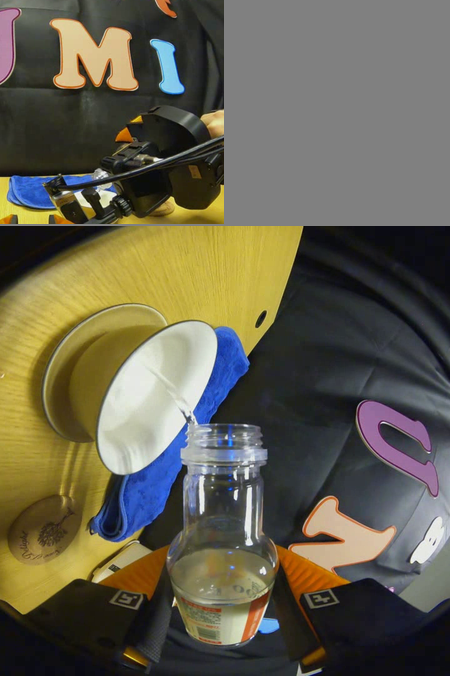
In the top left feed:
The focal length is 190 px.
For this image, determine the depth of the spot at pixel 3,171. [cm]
around 51.8 centimetres
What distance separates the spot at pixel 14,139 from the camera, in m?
around 0.537 metres
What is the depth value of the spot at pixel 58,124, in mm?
around 602 millimetres
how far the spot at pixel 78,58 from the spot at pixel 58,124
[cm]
around 27.6 centimetres
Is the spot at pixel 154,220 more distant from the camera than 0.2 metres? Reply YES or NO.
YES
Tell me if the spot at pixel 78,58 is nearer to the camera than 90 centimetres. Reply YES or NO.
YES
